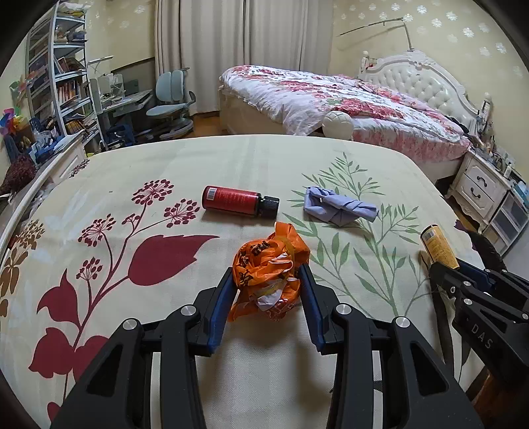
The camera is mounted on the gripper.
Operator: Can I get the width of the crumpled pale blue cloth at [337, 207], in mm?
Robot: I'd put it at 29 millimetres.
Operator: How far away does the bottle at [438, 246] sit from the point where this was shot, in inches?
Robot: Approximately 5.2 inches.
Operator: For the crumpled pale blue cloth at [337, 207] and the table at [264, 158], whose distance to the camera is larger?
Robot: That's the table.
